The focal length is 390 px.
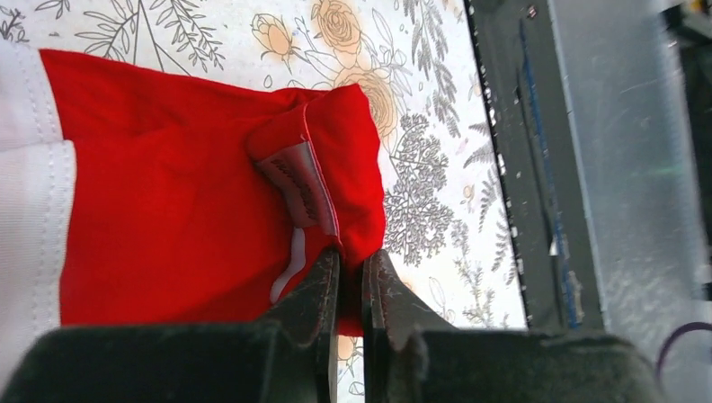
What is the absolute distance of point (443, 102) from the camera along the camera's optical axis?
240 mm

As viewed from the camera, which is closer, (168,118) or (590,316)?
(168,118)

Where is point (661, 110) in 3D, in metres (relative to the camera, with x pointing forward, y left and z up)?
(0.527, -0.425, 0.127)

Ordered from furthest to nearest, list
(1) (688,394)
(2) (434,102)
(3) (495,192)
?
(1) (688,394), (3) (495,192), (2) (434,102)

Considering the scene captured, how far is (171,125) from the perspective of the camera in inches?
5.32

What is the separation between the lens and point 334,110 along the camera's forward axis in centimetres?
12.6

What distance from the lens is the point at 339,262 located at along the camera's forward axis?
12.3cm

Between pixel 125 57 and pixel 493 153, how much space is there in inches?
8.74

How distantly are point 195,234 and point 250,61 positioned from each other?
0.077 m

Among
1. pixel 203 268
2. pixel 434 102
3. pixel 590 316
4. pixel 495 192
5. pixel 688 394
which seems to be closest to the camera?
pixel 203 268

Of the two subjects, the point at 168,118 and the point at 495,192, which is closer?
the point at 168,118

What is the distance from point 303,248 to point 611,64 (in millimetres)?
440

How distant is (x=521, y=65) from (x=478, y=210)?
13.3 cm

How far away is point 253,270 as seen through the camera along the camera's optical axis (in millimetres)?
147

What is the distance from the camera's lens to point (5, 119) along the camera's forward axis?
10.7cm

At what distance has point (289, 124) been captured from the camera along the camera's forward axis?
0.127m

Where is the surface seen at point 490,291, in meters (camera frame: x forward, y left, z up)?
(0.251, -0.088, -0.059)

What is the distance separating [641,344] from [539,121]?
288mm

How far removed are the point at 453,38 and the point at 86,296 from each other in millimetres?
241

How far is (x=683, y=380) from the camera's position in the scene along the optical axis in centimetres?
49.0

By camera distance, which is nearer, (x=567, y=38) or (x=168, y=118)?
(x=168, y=118)

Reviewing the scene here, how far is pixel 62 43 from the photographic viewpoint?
12.5 centimetres

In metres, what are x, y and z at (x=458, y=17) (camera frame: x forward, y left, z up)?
(0.259, -0.069, 0.123)
